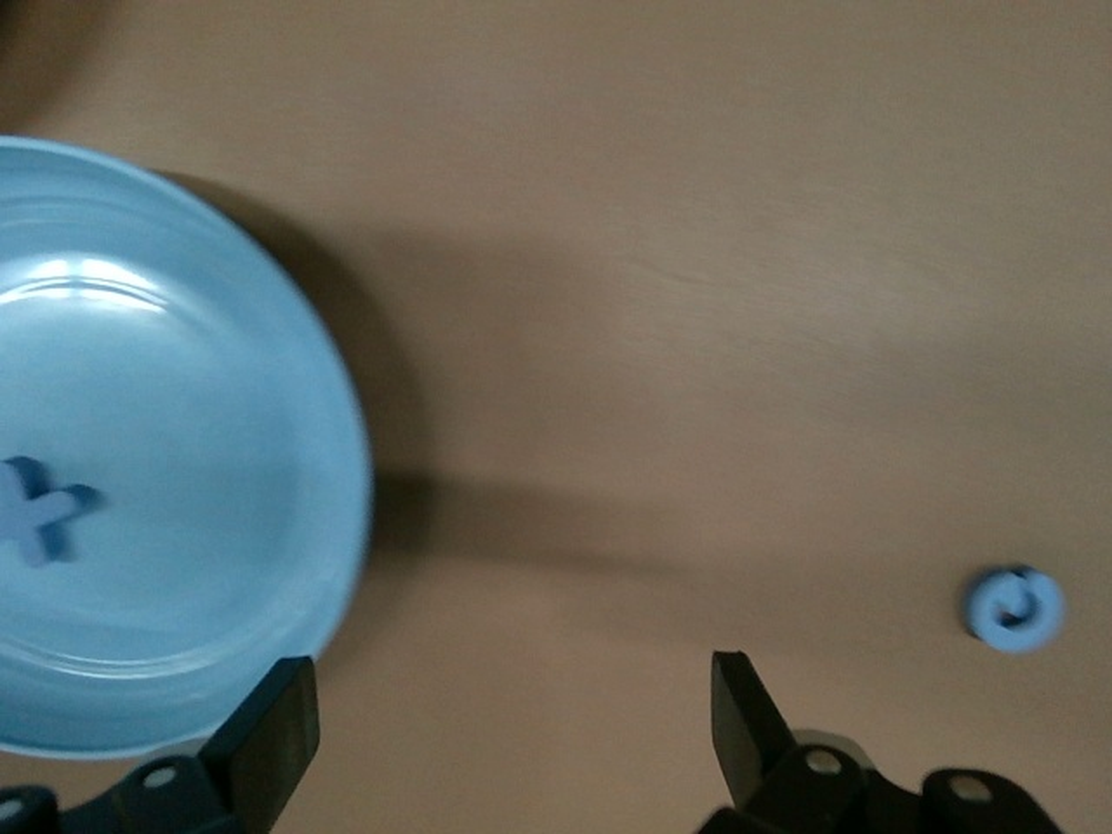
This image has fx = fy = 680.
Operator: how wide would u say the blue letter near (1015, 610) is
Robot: 3.5 centimeters.
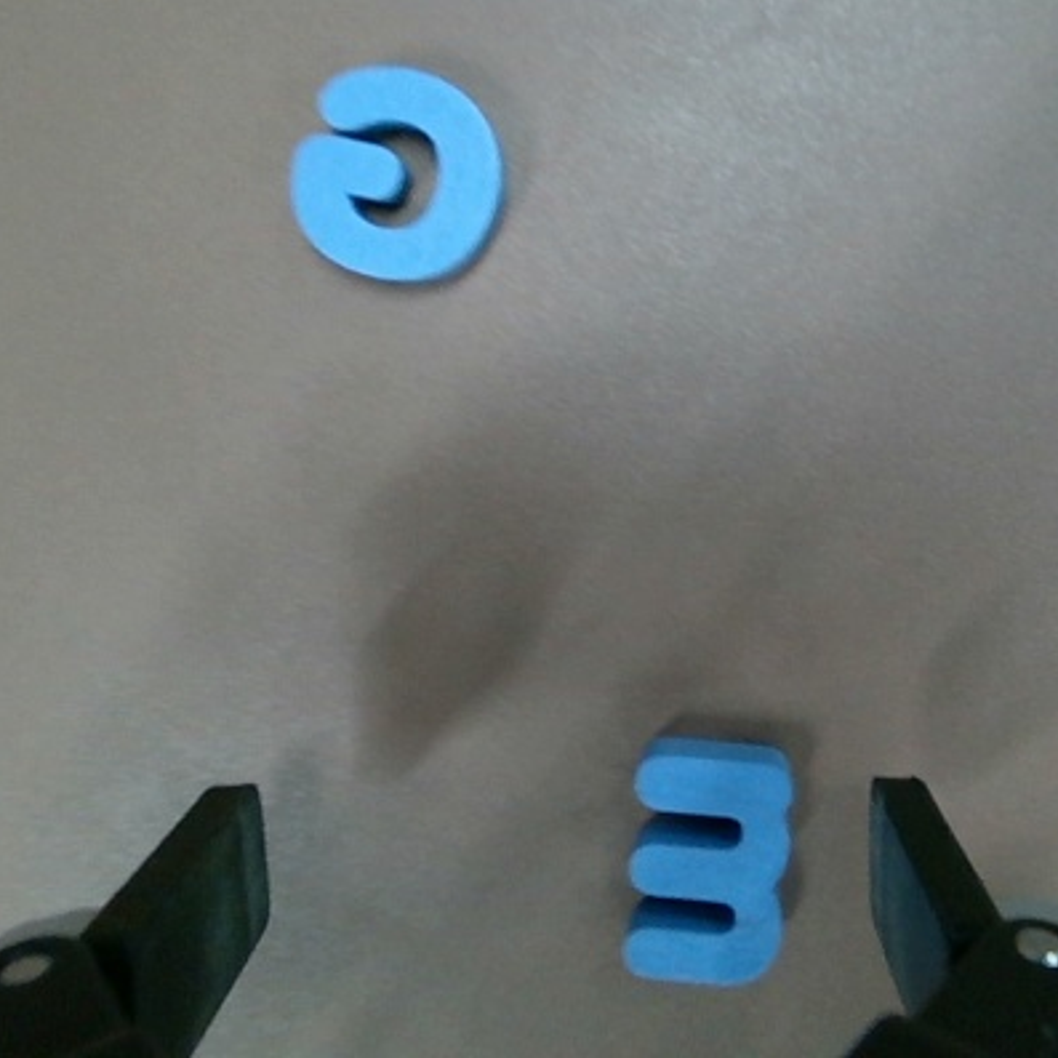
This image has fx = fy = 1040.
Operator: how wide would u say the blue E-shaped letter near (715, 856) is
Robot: 2.4 centimeters.
